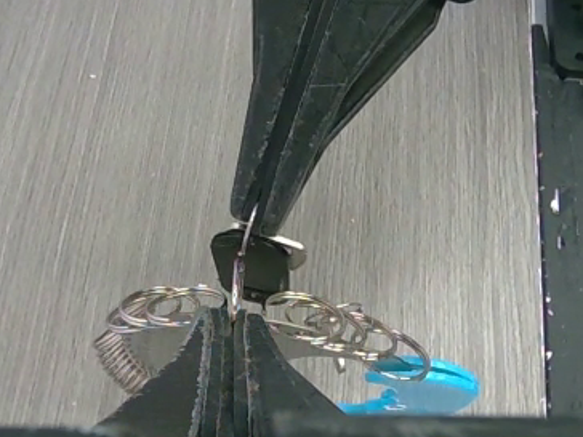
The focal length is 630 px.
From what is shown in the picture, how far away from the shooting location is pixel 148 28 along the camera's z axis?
1.442ft

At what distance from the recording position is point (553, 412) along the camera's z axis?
1.077 ft

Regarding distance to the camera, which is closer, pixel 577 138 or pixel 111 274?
pixel 111 274

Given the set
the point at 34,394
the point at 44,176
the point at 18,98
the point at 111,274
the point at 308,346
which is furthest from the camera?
the point at 18,98

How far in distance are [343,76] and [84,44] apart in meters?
0.354

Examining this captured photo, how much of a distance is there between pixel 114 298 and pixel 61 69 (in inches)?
6.82

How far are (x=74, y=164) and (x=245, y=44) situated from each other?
14.1cm

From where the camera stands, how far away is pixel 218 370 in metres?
0.102

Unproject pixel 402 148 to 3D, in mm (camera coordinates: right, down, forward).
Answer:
(68, -43, 395)

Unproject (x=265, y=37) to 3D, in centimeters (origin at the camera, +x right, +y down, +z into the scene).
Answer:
(-0.6, -3.7, 13.0)

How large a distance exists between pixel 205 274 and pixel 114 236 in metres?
0.062

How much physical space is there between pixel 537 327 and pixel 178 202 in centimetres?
21.6

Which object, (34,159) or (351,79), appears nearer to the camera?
(351,79)

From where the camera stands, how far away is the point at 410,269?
36.2 centimetres

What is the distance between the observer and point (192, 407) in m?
0.085

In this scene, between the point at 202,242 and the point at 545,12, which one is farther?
the point at 545,12

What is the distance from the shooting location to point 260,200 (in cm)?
14.8

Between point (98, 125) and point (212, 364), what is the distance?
1.095ft

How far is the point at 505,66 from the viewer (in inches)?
16.48

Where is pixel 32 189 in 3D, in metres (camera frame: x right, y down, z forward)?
(-0.164, -0.018, 0.388)

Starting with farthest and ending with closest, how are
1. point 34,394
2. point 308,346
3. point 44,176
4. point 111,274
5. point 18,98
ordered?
point 18,98 → point 44,176 → point 111,274 → point 34,394 → point 308,346

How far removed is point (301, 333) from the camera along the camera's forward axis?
162 millimetres

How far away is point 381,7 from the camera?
0.123 metres
